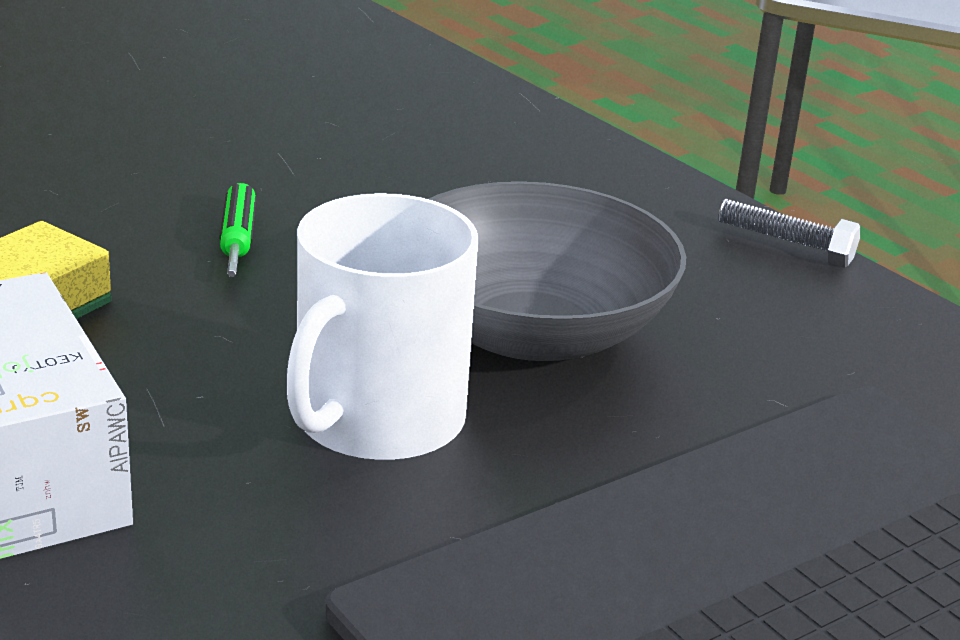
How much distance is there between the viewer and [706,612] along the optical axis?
69.6cm

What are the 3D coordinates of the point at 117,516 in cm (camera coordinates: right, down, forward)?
(-16.5, 9.0, 73.7)

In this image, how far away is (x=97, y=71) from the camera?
3.970ft

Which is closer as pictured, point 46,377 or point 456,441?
point 46,377

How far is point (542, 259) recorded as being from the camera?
0.964 meters

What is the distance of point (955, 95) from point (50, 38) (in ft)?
7.481

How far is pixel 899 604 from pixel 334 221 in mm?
329

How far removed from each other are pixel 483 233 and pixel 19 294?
0.291m

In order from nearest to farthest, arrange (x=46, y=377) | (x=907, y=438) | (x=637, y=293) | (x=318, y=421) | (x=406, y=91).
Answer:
(x=46, y=377)
(x=318, y=421)
(x=907, y=438)
(x=637, y=293)
(x=406, y=91)

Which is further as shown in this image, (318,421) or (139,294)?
(139,294)

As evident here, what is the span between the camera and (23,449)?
2.282 ft

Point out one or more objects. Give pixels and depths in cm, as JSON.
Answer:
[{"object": "mug", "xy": [383, 325], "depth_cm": 76.2}, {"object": "bowl", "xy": [563, 268], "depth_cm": 96.1}]

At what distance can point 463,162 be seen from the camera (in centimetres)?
111.1

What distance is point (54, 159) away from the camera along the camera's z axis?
1.074 m

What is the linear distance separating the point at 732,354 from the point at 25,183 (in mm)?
467

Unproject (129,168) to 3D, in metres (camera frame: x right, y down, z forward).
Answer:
(-0.232, -0.100, 1.069)

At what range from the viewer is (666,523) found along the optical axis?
0.751m

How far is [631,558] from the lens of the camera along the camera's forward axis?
727 mm
